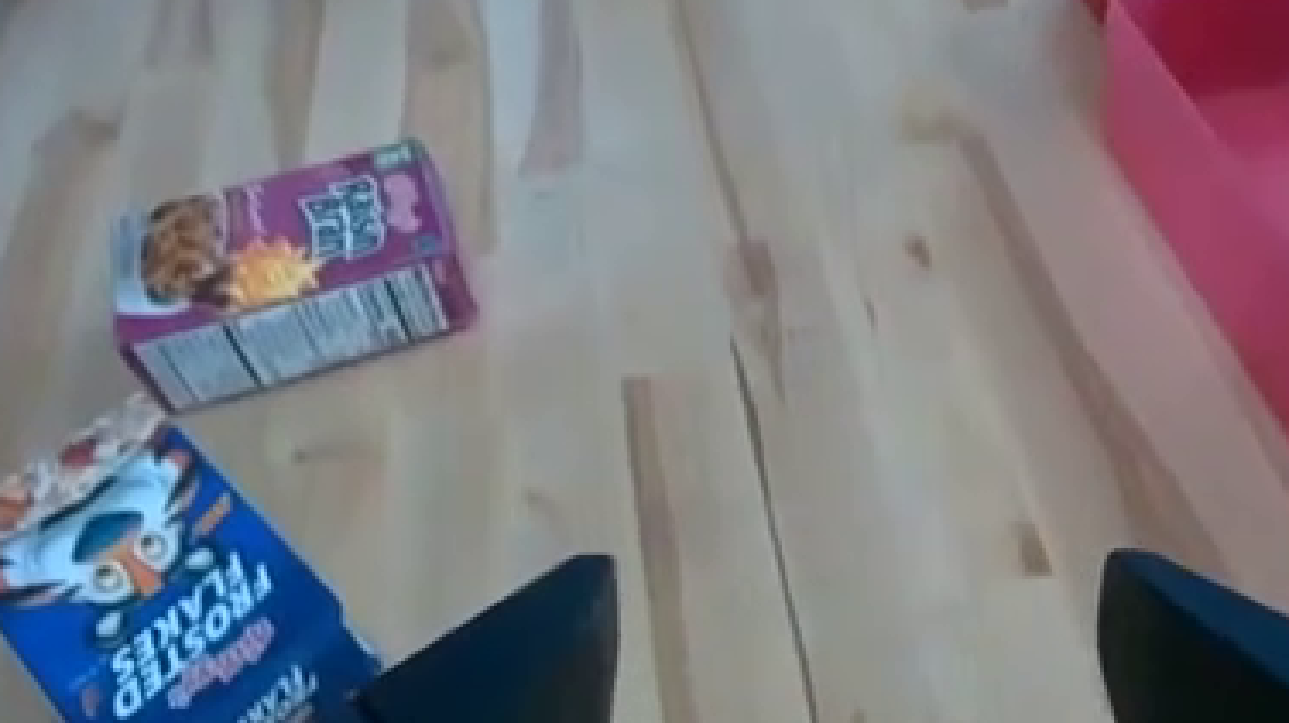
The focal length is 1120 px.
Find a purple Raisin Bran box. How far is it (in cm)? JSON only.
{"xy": [293, 272], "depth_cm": 40.4}
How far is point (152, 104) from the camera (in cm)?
54.0
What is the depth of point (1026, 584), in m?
0.362
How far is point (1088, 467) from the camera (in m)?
0.391
